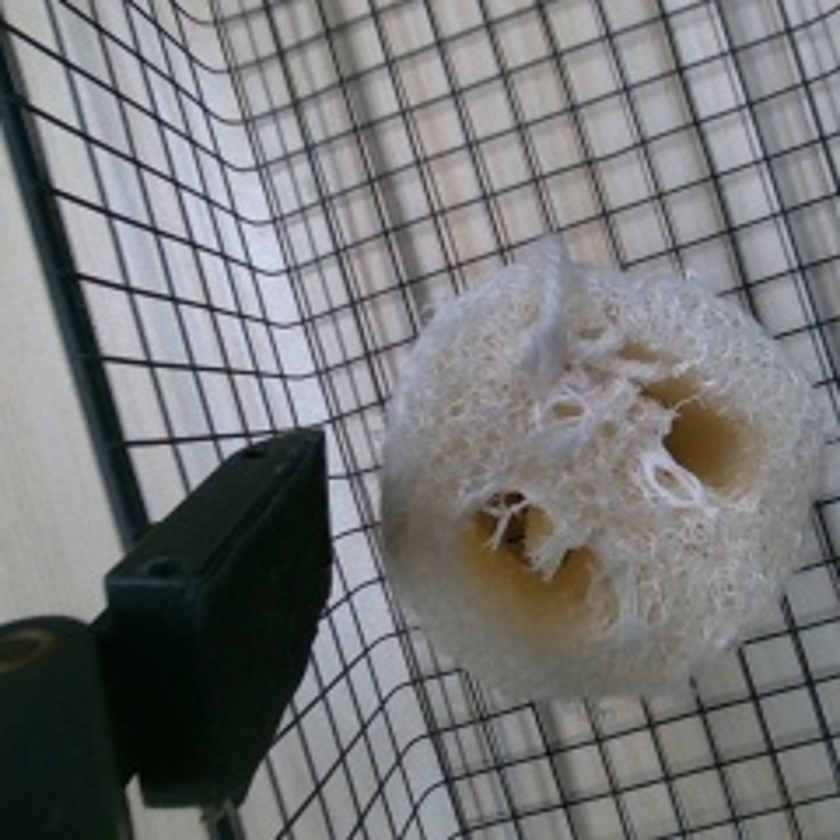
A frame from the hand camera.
quick one: does the pale round loofah sponge move right or left to get to the basket seen at (292, 159)?
left
Relative to where the basket seen at (292, 159) is, is the pale round loofah sponge closer to the lens or farther from it?
closer
Starting from the basket seen at (292, 159), which way in the image do you go to reach the pale round loofah sponge: up or down?
down
Hey, quick question: would the pale round loofah sponge be too wide for the gripper if the fingers open to 10 cm?
nope
